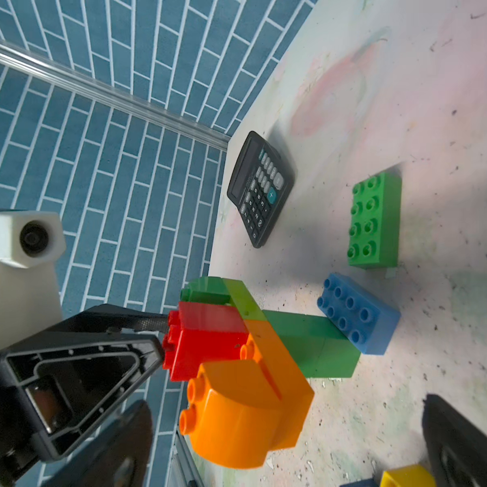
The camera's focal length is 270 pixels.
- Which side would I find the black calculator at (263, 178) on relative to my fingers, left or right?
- Left.
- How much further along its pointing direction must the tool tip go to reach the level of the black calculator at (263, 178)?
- About 14.1 inches.
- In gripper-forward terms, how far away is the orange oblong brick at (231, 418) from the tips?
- About 0.4 inches.
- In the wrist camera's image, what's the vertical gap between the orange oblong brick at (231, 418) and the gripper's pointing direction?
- Down 0.8 inches.
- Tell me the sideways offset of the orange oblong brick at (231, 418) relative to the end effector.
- Left 0.8 inches.
